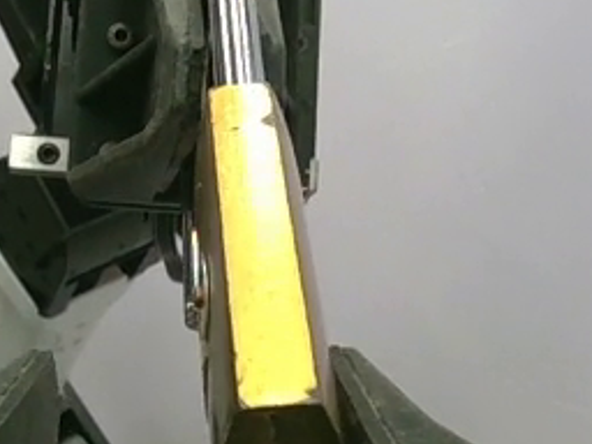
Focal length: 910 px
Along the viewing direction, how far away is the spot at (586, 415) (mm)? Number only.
734
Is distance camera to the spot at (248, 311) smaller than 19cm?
yes
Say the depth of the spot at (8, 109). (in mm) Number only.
678
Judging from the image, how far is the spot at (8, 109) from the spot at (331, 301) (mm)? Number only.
290
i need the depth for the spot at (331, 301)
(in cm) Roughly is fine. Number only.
72
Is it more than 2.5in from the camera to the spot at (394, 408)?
yes
